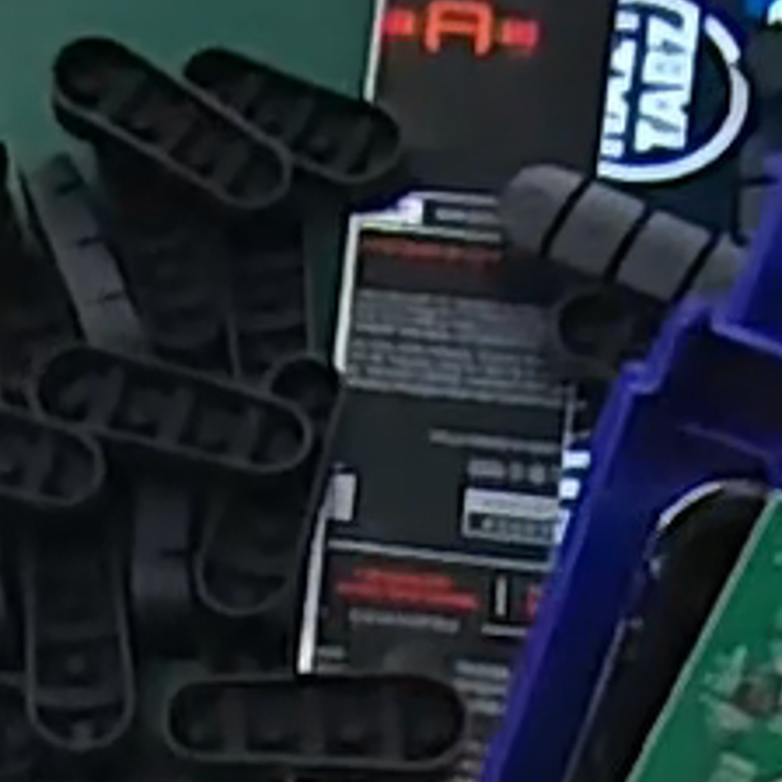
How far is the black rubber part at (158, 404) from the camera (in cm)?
34.3
